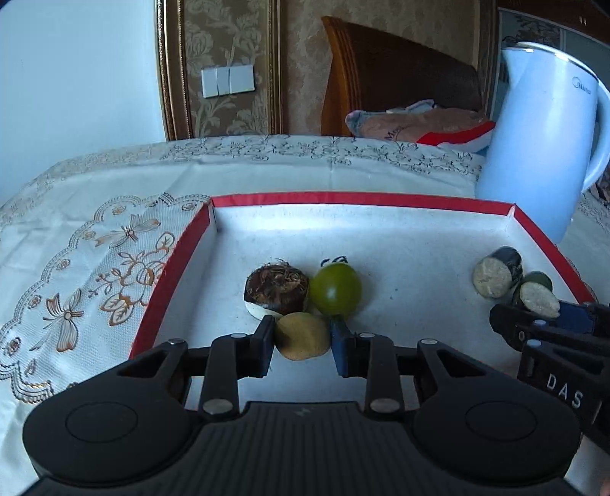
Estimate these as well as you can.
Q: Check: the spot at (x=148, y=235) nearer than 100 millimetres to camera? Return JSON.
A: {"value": false}
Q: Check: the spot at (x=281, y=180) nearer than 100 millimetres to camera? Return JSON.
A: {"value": false}
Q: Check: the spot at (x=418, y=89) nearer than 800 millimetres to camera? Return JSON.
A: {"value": false}
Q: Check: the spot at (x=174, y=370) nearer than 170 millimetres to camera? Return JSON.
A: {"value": true}
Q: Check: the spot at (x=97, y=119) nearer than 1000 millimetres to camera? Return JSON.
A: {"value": true}
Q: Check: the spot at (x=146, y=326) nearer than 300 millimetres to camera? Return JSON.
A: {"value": true}
